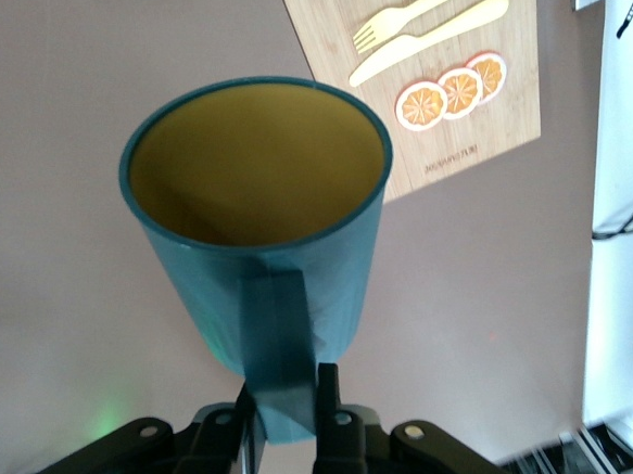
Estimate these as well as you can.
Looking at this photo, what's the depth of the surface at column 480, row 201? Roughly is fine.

Roughly 597 mm

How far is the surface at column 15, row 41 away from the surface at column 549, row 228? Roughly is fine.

Roughly 716 mm

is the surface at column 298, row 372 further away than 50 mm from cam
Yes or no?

Yes

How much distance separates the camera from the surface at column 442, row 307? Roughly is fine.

Roughly 726 mm

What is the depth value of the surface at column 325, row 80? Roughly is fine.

Roughly 443 mm

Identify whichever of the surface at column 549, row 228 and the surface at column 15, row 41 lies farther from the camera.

The surface at column 549, row 228

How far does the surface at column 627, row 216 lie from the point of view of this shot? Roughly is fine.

Roughly 675 mm

